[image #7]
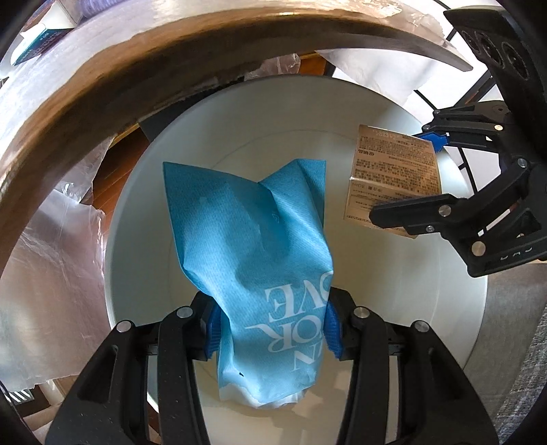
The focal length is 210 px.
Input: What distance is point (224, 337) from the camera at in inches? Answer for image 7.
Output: About 3.2 inches.
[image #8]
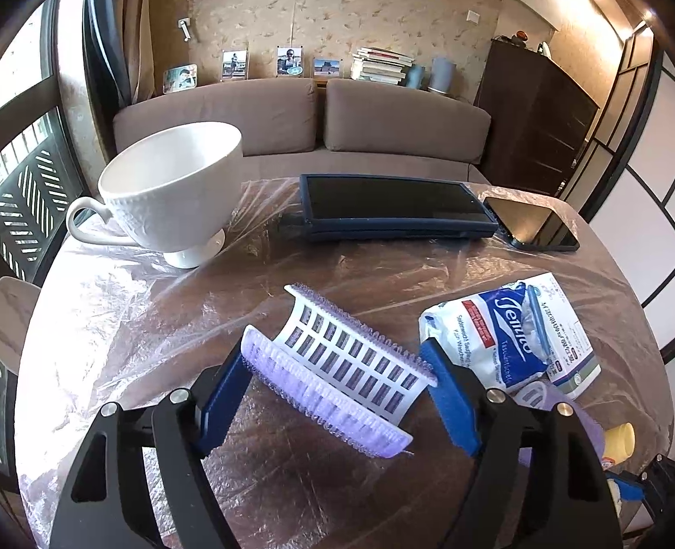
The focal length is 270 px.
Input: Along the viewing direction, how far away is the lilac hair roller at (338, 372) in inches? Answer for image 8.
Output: Maybe 3.8 inches.
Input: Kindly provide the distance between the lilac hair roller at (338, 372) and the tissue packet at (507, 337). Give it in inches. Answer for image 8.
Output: My estimate is 3.4 inches.
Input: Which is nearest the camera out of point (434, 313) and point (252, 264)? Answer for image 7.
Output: Looks like point (252, 264).
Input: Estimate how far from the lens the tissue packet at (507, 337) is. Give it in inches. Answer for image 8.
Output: Estimated at 4.4 inches.
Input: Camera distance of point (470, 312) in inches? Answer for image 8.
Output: The camera is 4.5 inches from point (470, 312).
